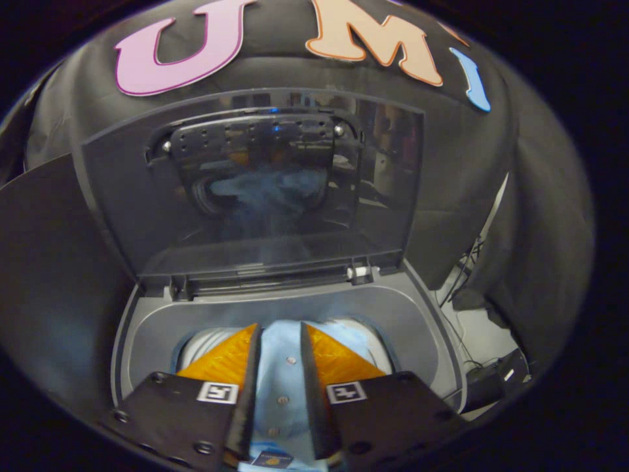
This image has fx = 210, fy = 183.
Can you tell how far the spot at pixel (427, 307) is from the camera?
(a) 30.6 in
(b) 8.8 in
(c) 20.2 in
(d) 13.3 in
(b) 8.8 in
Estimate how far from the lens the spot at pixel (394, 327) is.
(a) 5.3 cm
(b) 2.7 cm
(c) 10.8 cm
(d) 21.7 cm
(d) 21.7 cm
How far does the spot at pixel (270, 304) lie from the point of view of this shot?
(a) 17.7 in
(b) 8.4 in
(b) 8.4 in
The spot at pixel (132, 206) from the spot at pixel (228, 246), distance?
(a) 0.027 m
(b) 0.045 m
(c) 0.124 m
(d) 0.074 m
(c) 0.124 m
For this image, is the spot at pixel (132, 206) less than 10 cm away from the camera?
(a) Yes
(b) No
(b) No
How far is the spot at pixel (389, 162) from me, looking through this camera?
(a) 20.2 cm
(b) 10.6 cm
(a) 20.2 cm
